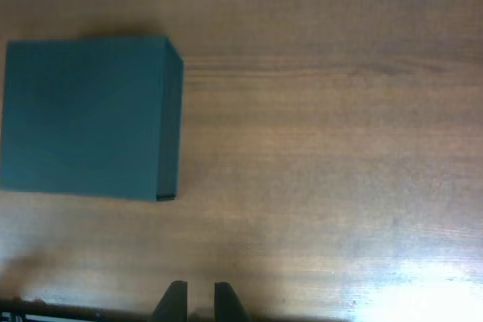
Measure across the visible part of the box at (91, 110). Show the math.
Actual span ≈ 17.8 cm
Edge pixels: (87, 194), (95, 39)
Span in pixels = sqrt((95 - 87)^2 + (194 - 39)^2) = 155 px
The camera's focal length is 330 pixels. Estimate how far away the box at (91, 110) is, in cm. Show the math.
Distance from the camera = focal length * actual span / span in pixels = 330 * 17.8 / 155 = 37.9 cm
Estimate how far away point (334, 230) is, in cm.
39.8
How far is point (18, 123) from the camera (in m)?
0.390
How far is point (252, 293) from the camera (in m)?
0.416
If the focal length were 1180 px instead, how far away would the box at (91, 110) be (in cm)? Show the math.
Distance from the camera = focal length * actual span / span in pixels = 1180 * 17.8 / 155 = 135.5 cm
